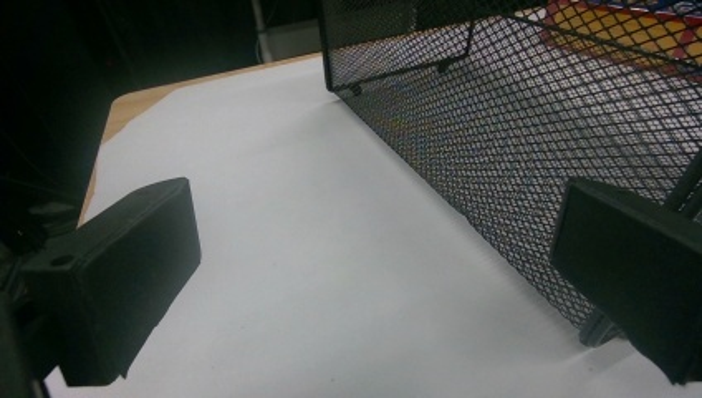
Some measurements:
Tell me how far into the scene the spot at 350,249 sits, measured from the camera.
about 215 mm
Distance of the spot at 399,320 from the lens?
about 176 mm
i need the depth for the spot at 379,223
about 231 mm
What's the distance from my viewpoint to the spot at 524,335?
about 166 mm
